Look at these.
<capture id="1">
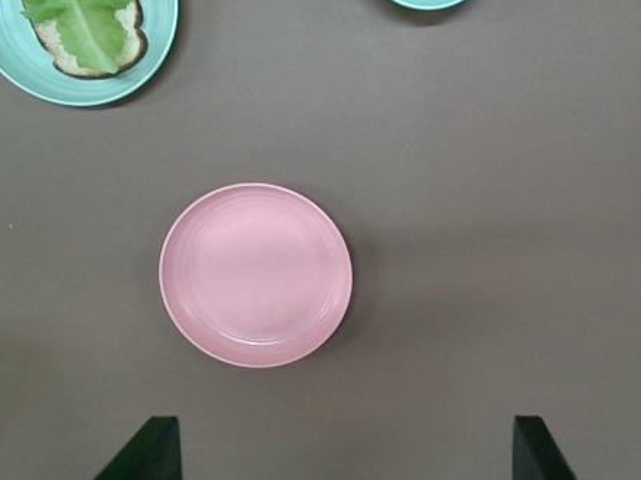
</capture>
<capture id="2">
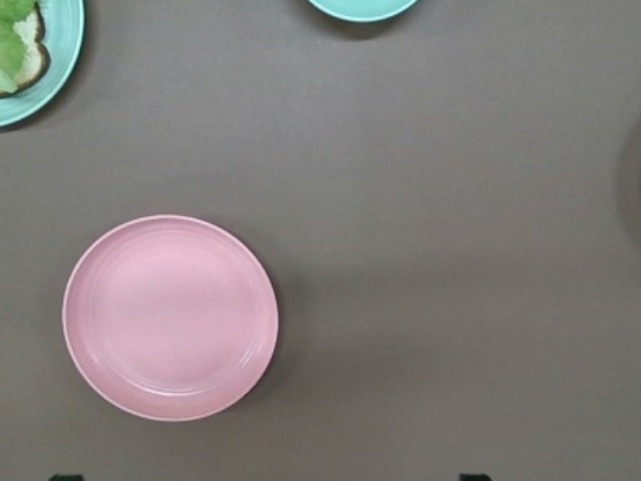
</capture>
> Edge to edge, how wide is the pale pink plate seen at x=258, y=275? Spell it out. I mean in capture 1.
eight inches
